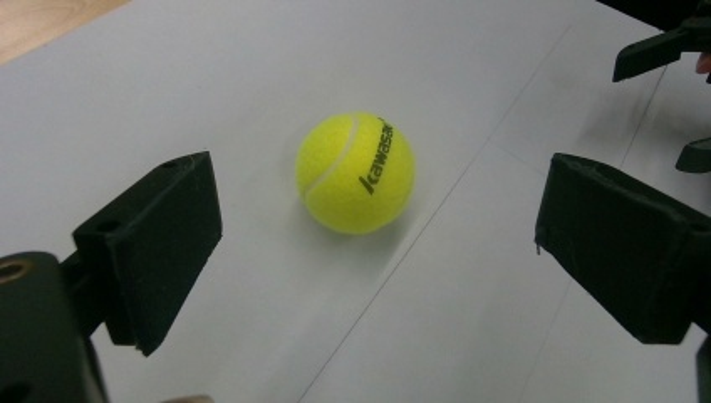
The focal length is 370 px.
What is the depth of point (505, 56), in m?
0.326
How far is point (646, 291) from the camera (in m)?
0.066
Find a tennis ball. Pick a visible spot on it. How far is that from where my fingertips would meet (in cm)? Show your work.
Where the fingertips would meet: at (371, 185), depth ≈ 10.8 cm
Tennis ball: at (356, 158), depth ≈ 17.5 cm
Ahead = object depth - fingertip depth = 17.5 - 10.8 = 6.7 cm
Right of the fingertips ≈ -0.4 cm
Down from the fingertips ≈ -1.6 cm
Total distance = √(ahead² + right² + down²) = √(6.7² + (-0.4)² + (-1.6)²) = 6.9 cm
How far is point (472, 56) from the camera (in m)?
0.320
